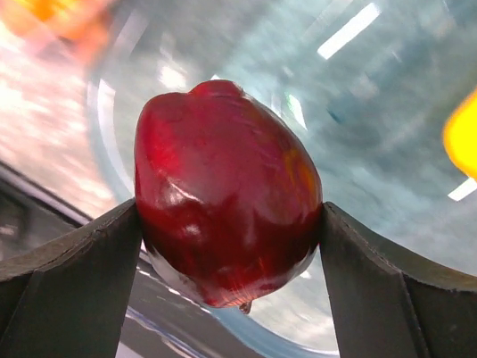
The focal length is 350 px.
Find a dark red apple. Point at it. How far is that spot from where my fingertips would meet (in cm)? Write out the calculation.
Where the fingertips would meet: at (229, 208), depth ~ 14.9 cm
Dark red apple: at (228, 193), depth ~ 10.8 cm
Forward = object depth - fingertip depth = 10.8 - 14.9 = -4.1 cm
Right of the fingertips ~ 0.1 cm
Down from the fingertips ~ -1.0 cm
Total distance = sqrt(forward**2 + right**2 + down**2) = sqrt((-4.1)**2 + 0.1**2 + (-1.0)**2) = 4.2 cm
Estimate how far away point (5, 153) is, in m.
0.41
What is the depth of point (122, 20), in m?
0.29
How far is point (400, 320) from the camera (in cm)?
6.9
